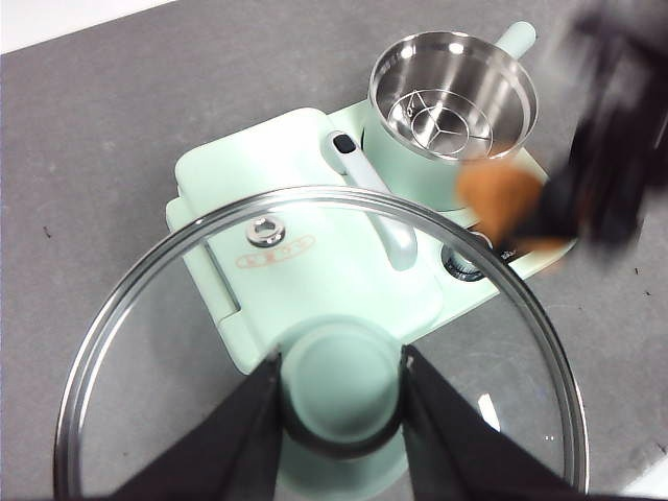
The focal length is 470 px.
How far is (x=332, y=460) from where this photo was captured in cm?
11.2

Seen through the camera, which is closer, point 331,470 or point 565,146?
point 331,470

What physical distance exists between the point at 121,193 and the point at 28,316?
156 mm

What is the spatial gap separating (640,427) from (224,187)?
1.502 feet

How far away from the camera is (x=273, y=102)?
0.602 metres

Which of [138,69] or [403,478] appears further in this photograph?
[138,69]

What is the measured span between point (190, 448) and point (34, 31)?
0.710 metres

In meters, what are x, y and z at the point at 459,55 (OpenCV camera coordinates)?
(0.118, -0.196, 0.477)

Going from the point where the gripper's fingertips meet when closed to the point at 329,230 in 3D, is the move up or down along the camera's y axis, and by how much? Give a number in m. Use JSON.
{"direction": "up", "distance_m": 0.049}

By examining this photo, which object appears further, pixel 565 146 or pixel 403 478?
pixel 565 146

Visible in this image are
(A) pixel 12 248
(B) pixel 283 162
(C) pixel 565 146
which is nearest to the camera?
(B) pixel 283 162

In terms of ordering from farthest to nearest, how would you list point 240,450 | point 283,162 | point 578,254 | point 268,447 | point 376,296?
1. point 578,254
2. point 283,162
3. point 376,296
4. point 268,447
5. point 240,450

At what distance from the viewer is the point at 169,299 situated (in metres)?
0.483

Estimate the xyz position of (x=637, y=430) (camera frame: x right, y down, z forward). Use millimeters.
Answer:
(283, 172, 456)

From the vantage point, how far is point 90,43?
62.3 centimetres

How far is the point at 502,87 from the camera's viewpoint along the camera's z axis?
0.470 metres

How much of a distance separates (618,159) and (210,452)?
311mm

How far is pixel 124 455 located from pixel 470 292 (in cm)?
34.3

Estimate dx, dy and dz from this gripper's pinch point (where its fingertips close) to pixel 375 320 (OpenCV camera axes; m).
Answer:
(0.027, 0.029, 0.273)

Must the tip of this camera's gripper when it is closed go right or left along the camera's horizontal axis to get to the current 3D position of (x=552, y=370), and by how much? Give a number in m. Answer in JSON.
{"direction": "right", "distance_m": 0.069}

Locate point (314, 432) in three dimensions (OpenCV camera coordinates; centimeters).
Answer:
(-0.6, 4.1, 10.7)

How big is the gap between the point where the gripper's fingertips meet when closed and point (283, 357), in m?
0.017

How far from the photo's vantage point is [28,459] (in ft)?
1.347

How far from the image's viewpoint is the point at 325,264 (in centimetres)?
41.3

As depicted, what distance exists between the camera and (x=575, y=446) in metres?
0.145

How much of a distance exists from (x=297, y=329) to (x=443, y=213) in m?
0.382

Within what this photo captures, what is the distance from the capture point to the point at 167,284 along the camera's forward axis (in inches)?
19.25
